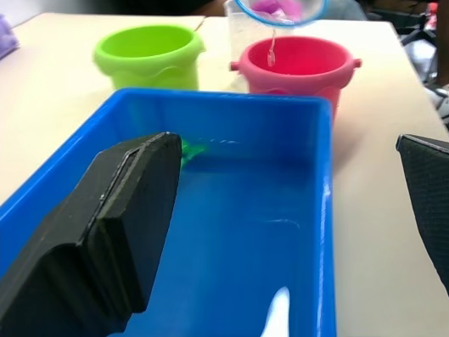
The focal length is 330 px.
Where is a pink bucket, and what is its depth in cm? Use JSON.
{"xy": [311, 66], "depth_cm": 36.8}
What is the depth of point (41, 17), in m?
0.756
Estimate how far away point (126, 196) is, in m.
0.061
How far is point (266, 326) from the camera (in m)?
0.207
